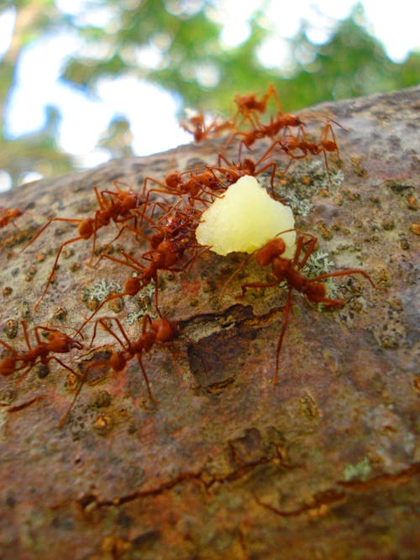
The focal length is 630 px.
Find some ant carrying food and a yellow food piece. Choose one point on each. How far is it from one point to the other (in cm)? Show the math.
Ant carrying food: pixel (296, 277), depth: about 5.2 cm
Yellow food piece: pixel (245, 220), depth: about 5.5 cm
Offset across the image: about 0.6 cm
Depth offset = 5.5 - 5.2 = 0.3 cm
Total distance = sqrt(offset across the image^2 + depth offset^2) = sqrt(0.6^2 + 0.3^2) = 0.7 cm
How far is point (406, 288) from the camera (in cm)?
5.2
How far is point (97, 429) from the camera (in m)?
0.048
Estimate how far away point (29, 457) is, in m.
0.047
